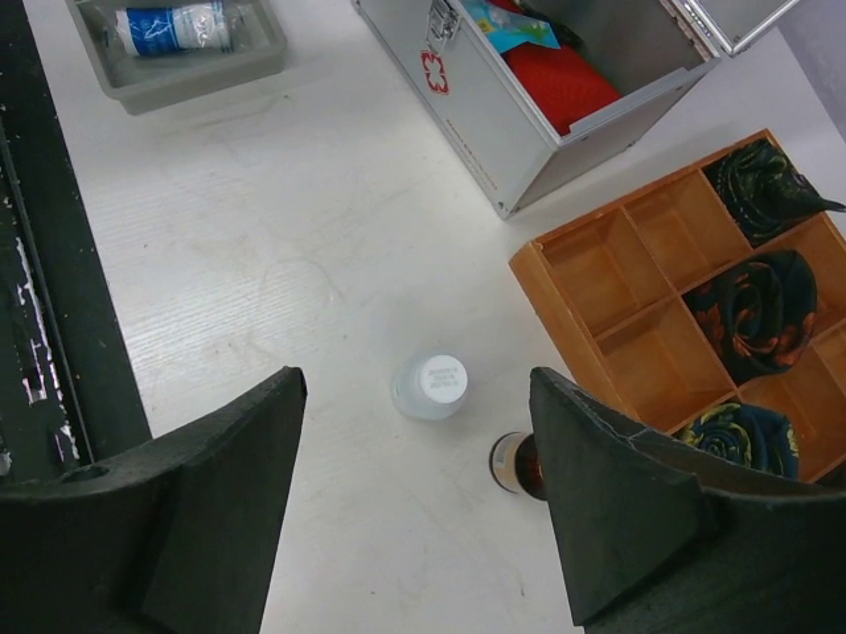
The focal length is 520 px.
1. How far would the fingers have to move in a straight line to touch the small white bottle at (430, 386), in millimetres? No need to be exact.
151
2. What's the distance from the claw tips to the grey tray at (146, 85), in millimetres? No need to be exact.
365
